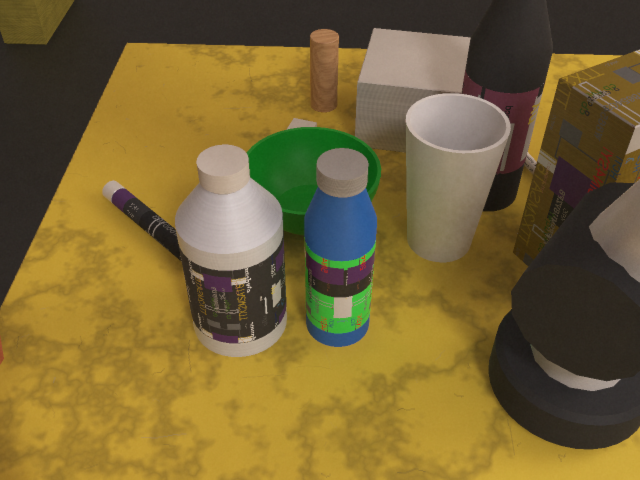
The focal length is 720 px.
<question>Estimate the camera's range to the bottle at [339, 250].
A) 0.44m
B) 0.90m</question>
<answer>A</answer>
<question>Where along the depth axis is the cylinder at [324, 70], counting from the camera?
A) 0.22m
B) 0.68m
C) 0.39m
D) 0.12m</question>
<answer>B</answer>
<question>Can you tell how far pixel [201, 307] is from the camera?
A) 0.24m
B) 0.47m</question>
<answer>B</answer>
<question>Checking: how far is the marker at [143, 216] from my camera right now?
A) 0.58m
B) 1.11m
C) 4.14m
D) 2.15m</question>
<answer>A</answer>
<question>depth check: pixel [205, 205] beyond pixel [379, 124]?
A) No
B) Yes</question>
<answer>A</answer>
